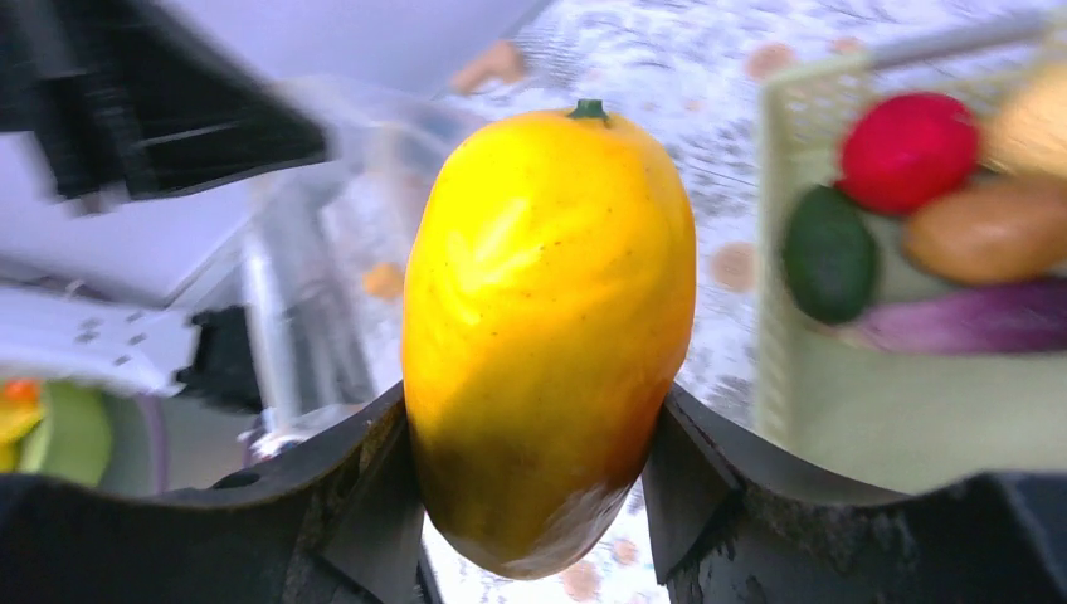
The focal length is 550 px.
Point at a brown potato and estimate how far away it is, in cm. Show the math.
Position in the image: (987, 235)
Edge pixels: (981, 184), (991, 283)
Size in the image = sqrt((991 - 981)^2 + (283 - 184)^2) = 100 px
True size: about 5.4 cm
Depth = focal length * true size / size in the image = 550 * 5.4 / 100 = 29.7 cm
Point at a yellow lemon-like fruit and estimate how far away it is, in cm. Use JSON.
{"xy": [550, 286], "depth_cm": 7.8}
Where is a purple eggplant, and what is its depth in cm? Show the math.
Position in the image: (998, 320)
Edge pixels: (949, 295), (952, 355)
Size in the image = sqrt((952 - 949)^2 + (355 - 295)^2) = 60 px
True size: about 3.4 cm
Depth = focal length * true size / size in the image = 550 * 3.4 / 60 = 31.2 cm
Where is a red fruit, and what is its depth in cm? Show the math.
Position in the image: (909, 150)
Edge pixels: (880, 102), (930, 200)
Size in the image = sqrt((930 - 880)^2 + (200 - 102)^2) = 110 px
True size: about 6.6 cm
Depth = focal length * true size / size in the image = 550 * 6.6 / 110 = 33.0 cm
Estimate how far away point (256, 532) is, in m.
0.053
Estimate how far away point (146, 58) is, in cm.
19.2
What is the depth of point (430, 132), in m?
0.595
